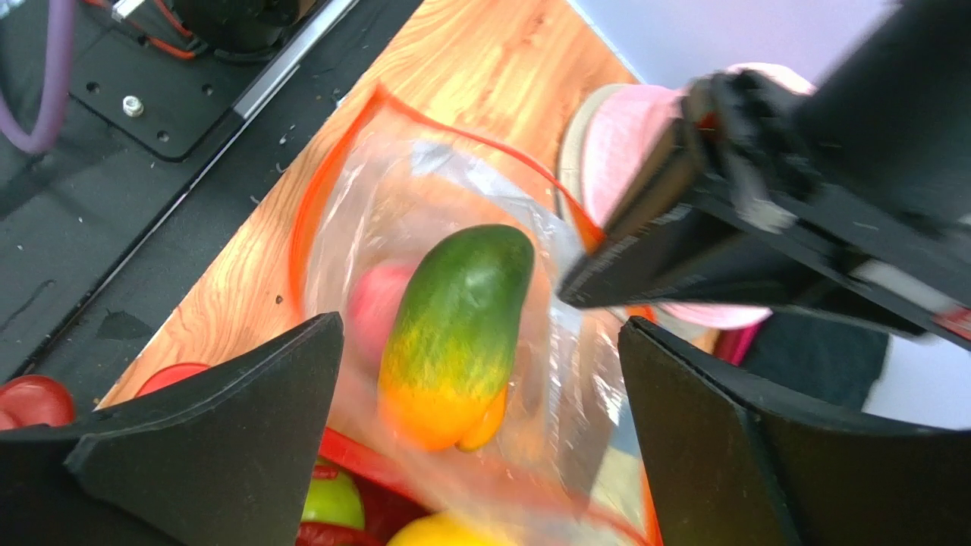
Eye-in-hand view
Q: How much lateral travel brings the tool tip in line with the wrinkled red fruit at (35, 396)? Tell me briefly.
A: It comes to 177 millimetres to the left.
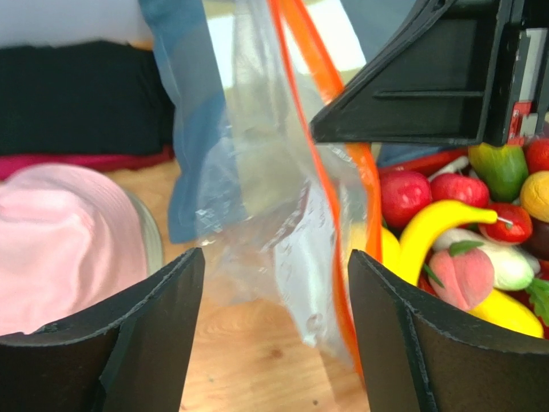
Q: How much lateral travel brings the tool tip in line with the pink hat at (40, 252)? Tell me briefly.
A: It comes to 240 millimetres to the left.
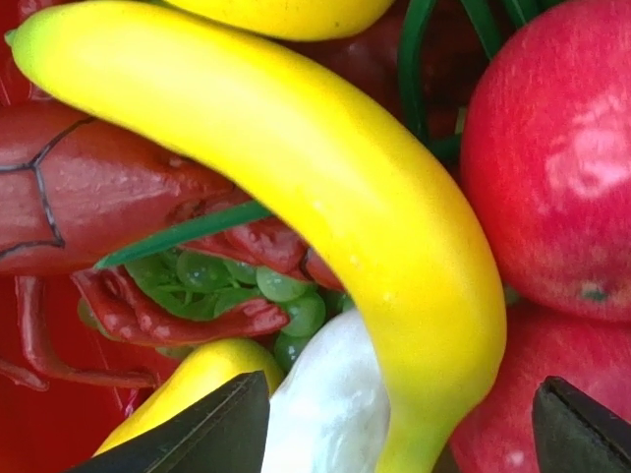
Q: How much lateral travel brings the tool tip in line with the red apple at (623, 149)? Tell me briefly.
A: It comes to 49 millimetres to the right.
